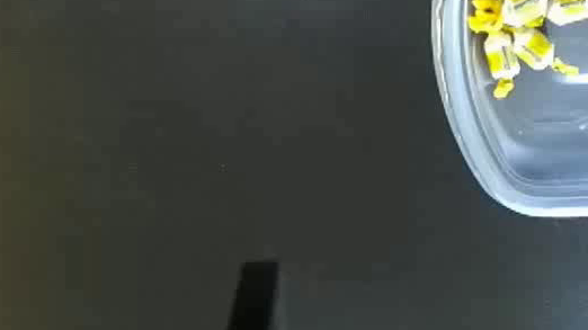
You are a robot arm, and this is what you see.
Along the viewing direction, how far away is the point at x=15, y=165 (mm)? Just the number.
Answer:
526
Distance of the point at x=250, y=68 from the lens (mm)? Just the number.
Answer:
481
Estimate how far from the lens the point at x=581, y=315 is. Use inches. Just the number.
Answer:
21.1
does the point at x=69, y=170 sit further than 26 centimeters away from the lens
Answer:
Yes.
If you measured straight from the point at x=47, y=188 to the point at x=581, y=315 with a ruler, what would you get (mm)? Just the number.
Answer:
357
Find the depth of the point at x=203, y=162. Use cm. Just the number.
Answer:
51.1
